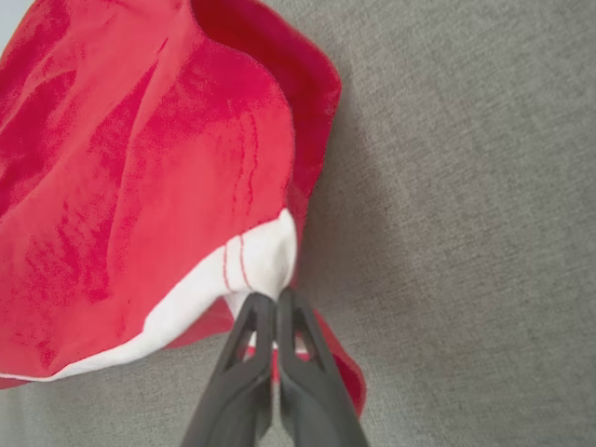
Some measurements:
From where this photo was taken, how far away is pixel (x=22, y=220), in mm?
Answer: 220 mm
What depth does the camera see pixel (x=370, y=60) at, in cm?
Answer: 15 cm
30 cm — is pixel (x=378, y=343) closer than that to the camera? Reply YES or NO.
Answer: YES
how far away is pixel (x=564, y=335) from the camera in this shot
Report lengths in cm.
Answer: 11 cm
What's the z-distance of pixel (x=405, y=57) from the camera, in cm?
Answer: 14 cm
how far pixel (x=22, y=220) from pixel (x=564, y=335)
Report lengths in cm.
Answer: 23 cm
